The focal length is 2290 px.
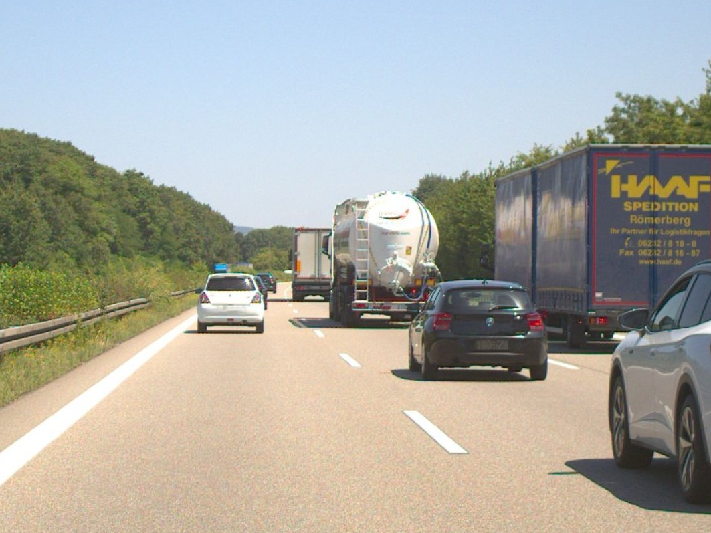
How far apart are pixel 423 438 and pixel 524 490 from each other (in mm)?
5031

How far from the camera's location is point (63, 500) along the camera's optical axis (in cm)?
1511

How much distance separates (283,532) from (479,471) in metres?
4.43

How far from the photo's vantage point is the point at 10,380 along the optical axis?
1047 inches

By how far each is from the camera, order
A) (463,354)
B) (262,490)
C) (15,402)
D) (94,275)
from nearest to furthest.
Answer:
(262,490), (15,402), (463,354), (94,275)

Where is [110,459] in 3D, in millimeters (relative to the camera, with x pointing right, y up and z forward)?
(-1978, -1555, 18479)

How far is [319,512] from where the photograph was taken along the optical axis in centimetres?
1456

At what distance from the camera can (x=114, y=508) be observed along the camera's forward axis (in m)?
14.6

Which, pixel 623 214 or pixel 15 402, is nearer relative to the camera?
pixel 15 402

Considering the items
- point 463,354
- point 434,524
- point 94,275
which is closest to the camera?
point 434,524

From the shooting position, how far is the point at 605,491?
1619 centimetres

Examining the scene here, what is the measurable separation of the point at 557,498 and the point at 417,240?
46978 millimetres

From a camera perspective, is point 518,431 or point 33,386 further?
point 33,386

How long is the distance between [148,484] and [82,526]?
2.79 meters

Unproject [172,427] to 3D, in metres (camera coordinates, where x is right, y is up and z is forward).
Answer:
(-1.78, -1.56, 22.19)

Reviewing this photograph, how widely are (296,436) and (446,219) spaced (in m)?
41.8

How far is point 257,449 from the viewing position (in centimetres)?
1963

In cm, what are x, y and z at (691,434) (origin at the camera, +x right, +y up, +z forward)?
(226, -113, 1555)

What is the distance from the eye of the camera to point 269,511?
14.6 metres

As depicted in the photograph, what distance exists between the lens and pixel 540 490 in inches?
634

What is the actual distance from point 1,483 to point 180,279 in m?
63.5

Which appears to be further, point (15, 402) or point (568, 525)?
point (15, 402)

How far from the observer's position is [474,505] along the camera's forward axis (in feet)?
49.3
